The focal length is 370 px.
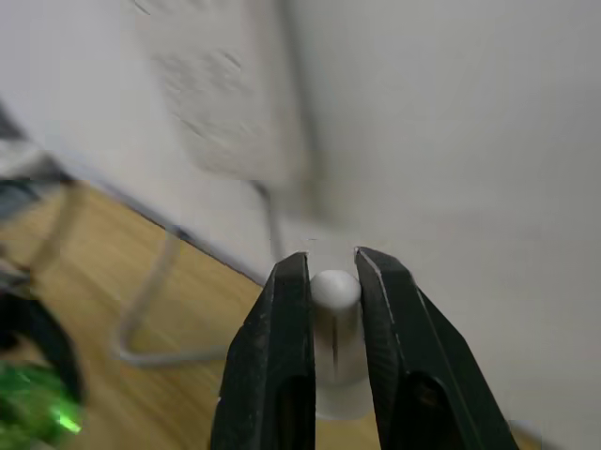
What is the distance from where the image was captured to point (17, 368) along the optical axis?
0.17m

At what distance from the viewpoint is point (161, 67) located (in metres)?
0.21

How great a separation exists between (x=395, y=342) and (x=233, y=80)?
0.17 meters

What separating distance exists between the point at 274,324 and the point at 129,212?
49.6 cm

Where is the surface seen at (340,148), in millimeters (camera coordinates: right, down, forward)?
(23, -43, 213)

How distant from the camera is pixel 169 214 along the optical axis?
0.48 m

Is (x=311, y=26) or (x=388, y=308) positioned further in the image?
(x=311, y=26)

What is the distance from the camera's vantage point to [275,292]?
0.247 ft

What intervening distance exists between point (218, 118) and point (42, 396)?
0.16 metres

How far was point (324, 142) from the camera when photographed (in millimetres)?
217

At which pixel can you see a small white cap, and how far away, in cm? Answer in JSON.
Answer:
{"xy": [334, 288], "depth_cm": 8.9}

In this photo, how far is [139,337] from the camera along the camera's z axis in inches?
13.87

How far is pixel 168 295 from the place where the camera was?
15.19 inches

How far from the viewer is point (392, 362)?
6.5 cm

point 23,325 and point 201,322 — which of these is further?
point 201,322

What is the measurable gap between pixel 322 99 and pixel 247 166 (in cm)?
6.5

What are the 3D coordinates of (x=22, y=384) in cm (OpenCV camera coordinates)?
(-12.3, 7.1, 16.0)

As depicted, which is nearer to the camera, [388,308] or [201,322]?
[388,308]
